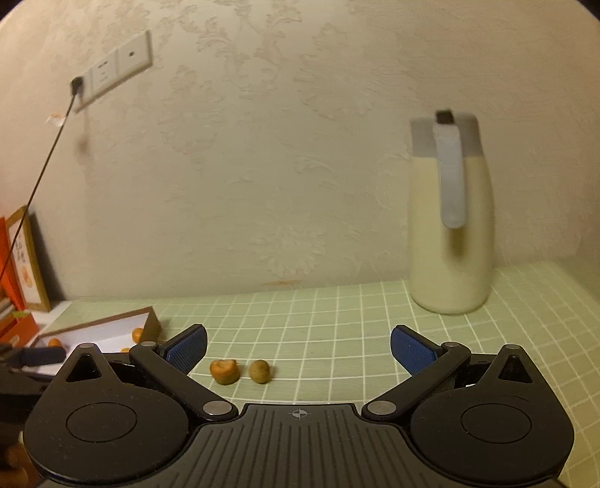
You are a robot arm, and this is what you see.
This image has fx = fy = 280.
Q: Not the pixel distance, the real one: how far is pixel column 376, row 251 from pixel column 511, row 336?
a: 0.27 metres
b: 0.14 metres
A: a
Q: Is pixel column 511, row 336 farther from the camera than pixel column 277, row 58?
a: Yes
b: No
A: b
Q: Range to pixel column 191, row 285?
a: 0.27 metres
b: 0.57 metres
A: b
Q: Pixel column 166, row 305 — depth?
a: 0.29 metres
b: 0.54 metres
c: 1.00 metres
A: b
